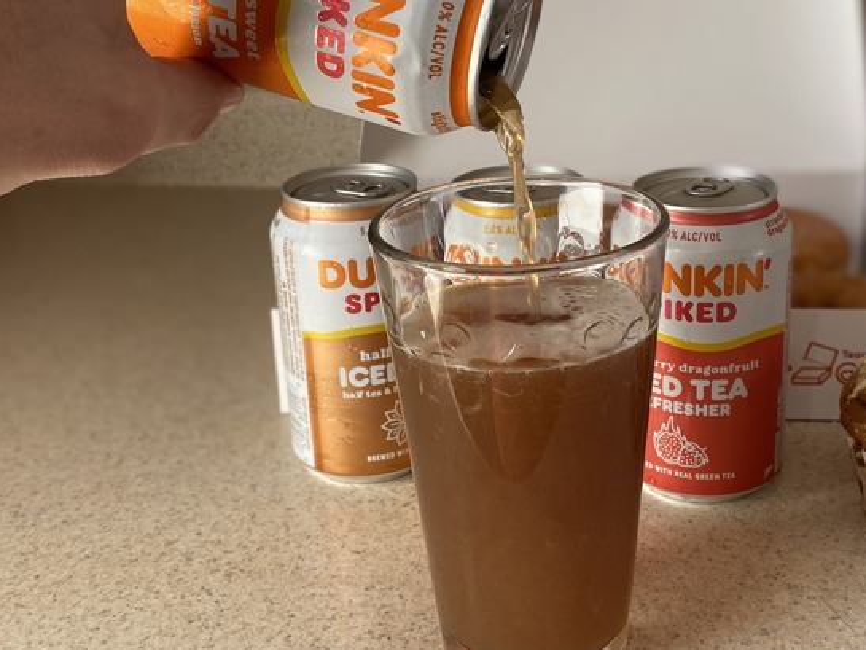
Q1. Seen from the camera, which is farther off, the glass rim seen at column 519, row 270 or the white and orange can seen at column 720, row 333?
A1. white and orange can

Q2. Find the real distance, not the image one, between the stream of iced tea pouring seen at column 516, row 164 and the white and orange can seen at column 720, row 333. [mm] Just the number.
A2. 113

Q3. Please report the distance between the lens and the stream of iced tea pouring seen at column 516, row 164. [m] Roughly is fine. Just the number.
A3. 0.63

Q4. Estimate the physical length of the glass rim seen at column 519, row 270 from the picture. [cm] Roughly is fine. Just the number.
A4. 9

